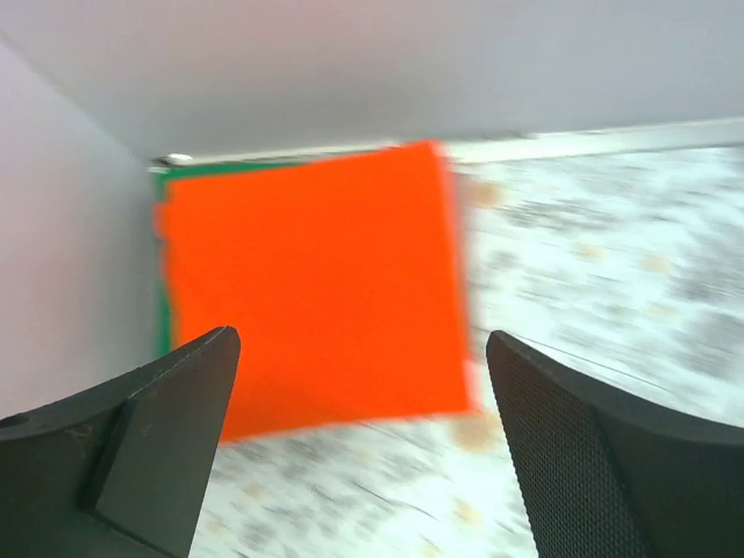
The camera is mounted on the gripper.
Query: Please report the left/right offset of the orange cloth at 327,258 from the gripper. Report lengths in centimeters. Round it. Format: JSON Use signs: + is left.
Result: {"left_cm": 3}
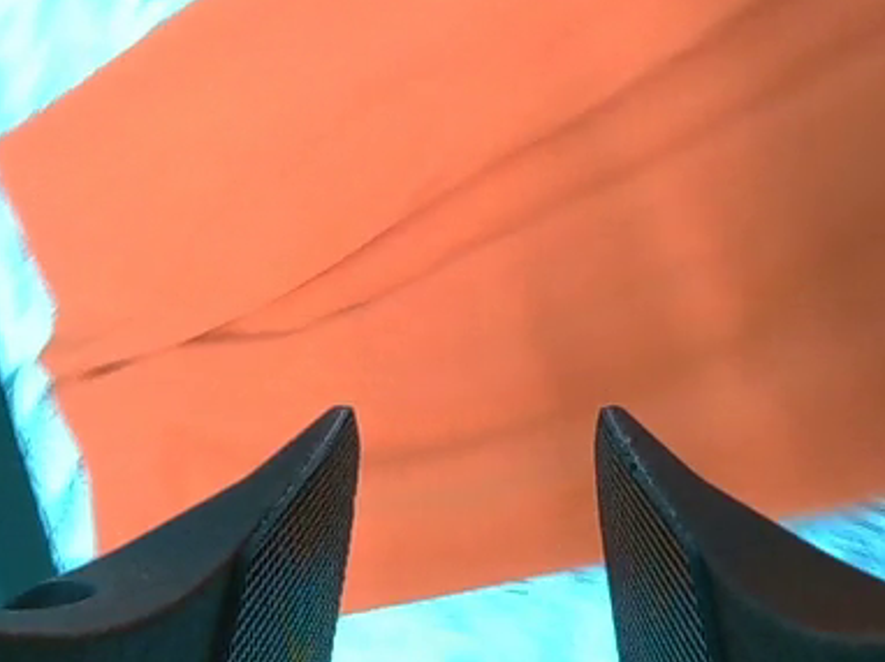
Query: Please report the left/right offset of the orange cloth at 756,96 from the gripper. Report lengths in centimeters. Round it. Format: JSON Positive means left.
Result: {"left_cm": -7}
